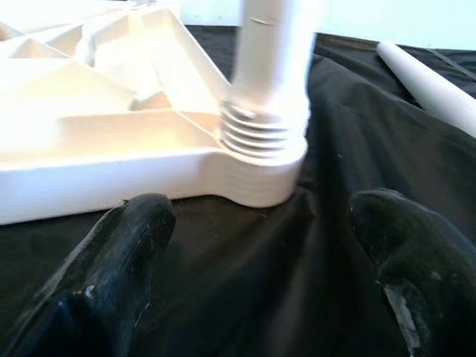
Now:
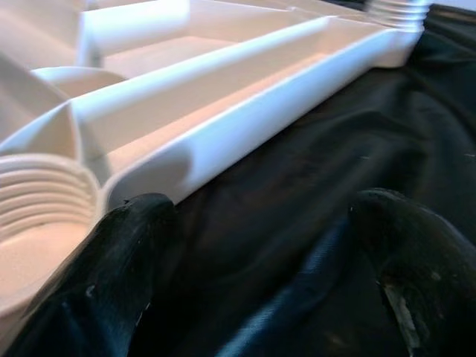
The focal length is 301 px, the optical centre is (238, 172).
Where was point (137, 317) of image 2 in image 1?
on the gripper
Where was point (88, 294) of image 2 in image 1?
on the gripper
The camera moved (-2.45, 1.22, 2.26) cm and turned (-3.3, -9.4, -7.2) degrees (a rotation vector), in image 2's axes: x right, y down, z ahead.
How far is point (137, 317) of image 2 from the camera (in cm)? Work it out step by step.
In image 1: it moves with the camera, so can't triangulate
Estimated depth ≈ 7.3 cm
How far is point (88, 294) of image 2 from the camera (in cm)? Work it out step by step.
In image 1: it moves with the camera, so can't triangulate
Estimated depth ≈ 5.6 cm
